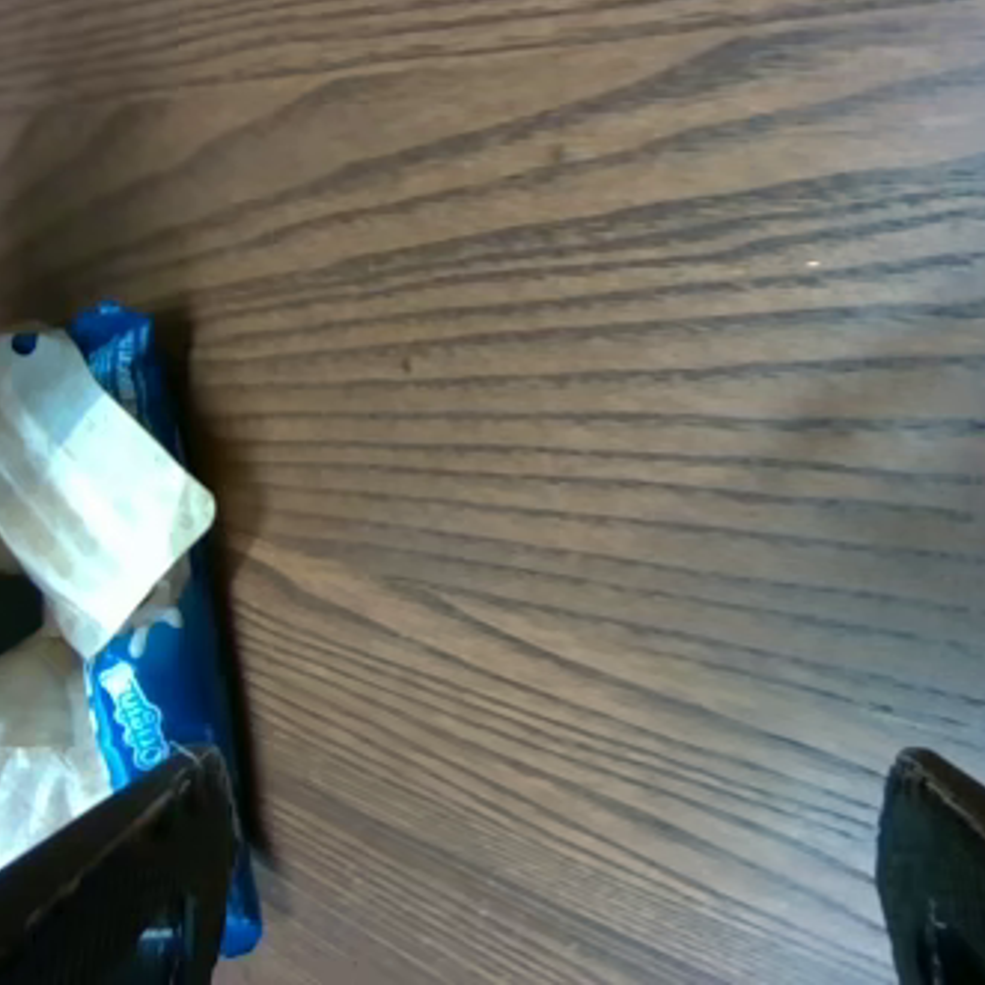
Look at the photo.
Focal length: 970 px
tool tip to the bag at (55,554)	211 mm
